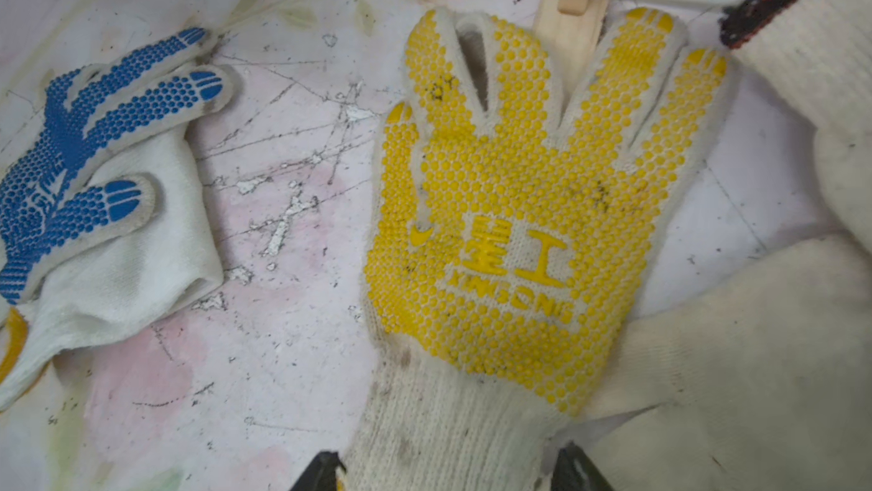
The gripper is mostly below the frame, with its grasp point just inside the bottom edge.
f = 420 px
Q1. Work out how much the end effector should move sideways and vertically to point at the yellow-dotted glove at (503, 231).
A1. Right: 2.1 cm / up: 1.9 cm

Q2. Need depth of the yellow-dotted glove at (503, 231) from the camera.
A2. 15.6 cm

